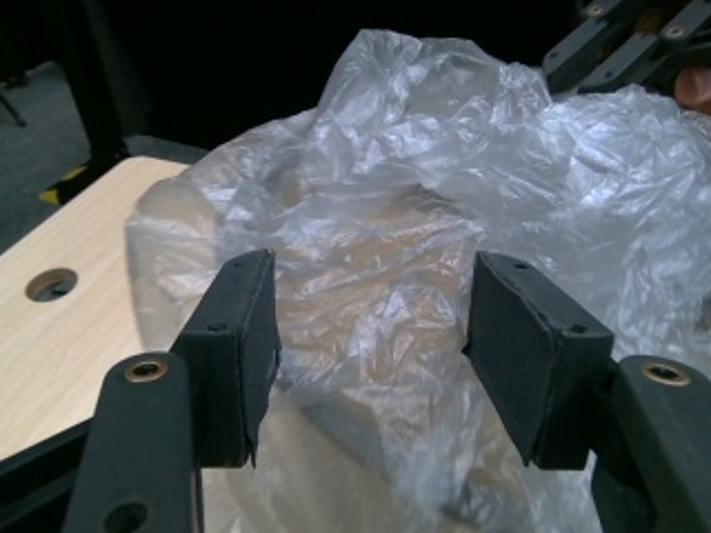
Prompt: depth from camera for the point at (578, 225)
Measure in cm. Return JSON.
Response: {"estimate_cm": 16.3}

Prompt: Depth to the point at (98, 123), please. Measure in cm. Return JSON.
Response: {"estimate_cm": 156.6}

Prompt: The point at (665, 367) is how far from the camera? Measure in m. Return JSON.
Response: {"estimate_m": 0.072}

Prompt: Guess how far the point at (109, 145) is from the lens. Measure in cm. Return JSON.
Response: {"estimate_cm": 162.4}

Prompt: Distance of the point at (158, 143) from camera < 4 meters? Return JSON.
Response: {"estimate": true}

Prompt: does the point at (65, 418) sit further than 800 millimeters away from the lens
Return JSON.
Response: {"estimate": false}

